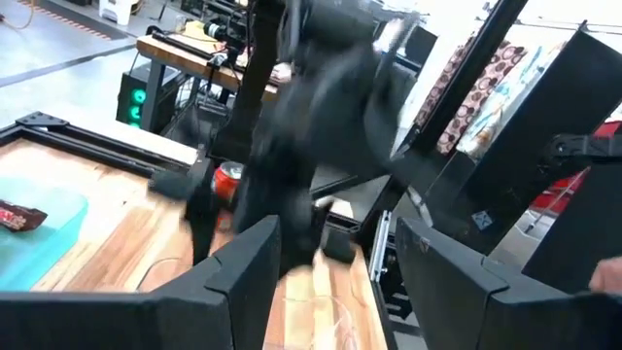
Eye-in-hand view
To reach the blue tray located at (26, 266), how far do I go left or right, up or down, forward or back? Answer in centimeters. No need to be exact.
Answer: 34 cm left, 16 cm down and 20 cm forward in the hand's frame.
